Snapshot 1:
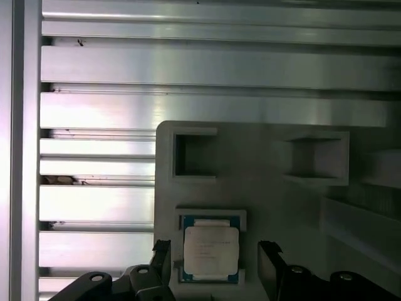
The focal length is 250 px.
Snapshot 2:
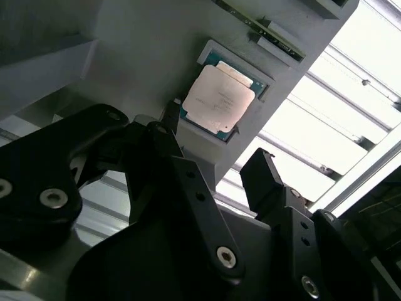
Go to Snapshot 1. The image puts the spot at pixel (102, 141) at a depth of 0.211 m.
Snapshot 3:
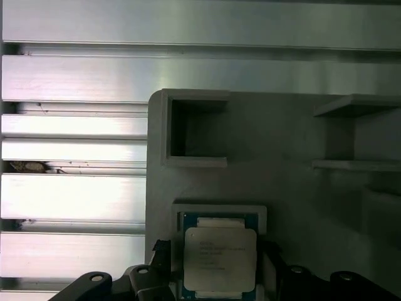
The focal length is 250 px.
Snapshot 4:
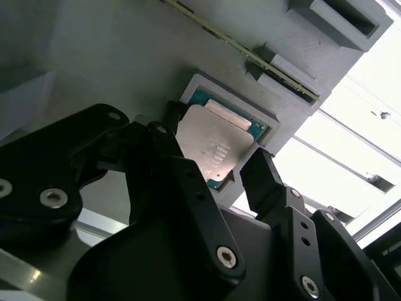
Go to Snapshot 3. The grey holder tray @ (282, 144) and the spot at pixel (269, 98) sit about 0.031 m from each other.
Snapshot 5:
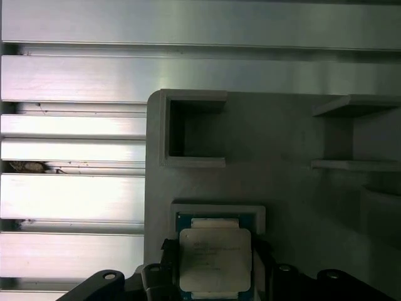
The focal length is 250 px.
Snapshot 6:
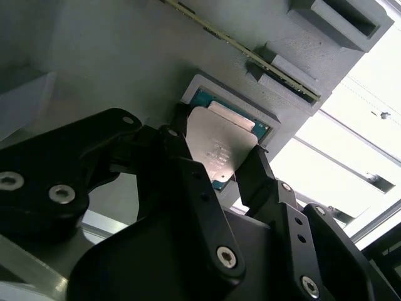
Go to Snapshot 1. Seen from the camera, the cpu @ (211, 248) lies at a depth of 0.193 m.
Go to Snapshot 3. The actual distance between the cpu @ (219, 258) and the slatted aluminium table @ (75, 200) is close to 0.102 m.
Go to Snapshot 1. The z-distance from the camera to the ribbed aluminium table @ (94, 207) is 0.211 m.
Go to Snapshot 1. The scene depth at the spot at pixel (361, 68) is 0.215 m.
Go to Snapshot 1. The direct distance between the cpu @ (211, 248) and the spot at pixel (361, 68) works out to 0.202 m.
